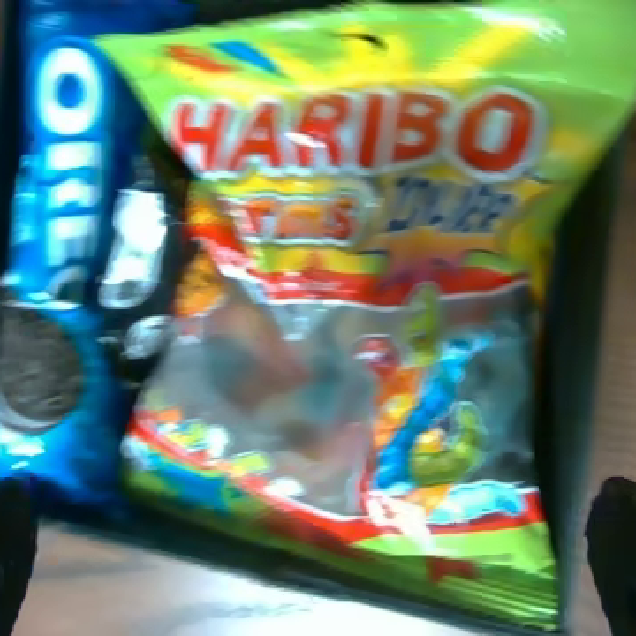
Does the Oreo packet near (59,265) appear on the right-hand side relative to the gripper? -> no
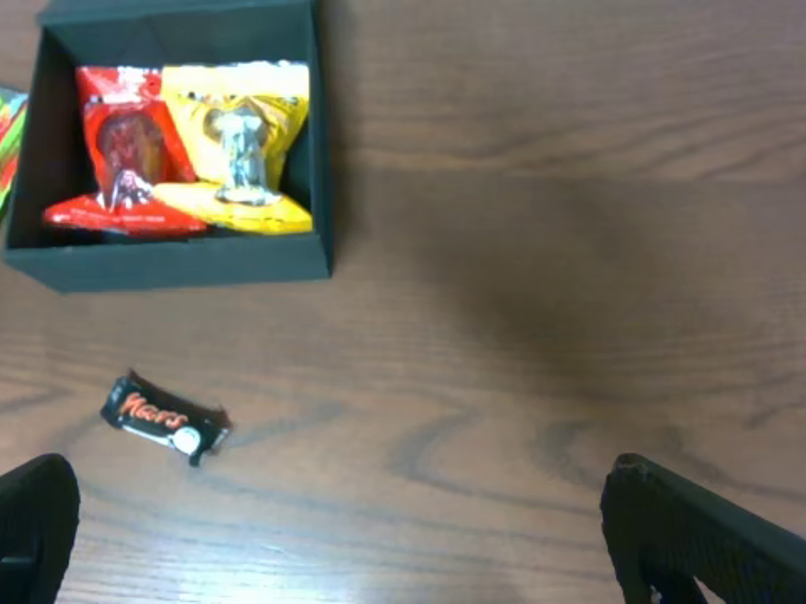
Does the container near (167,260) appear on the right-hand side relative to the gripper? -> no
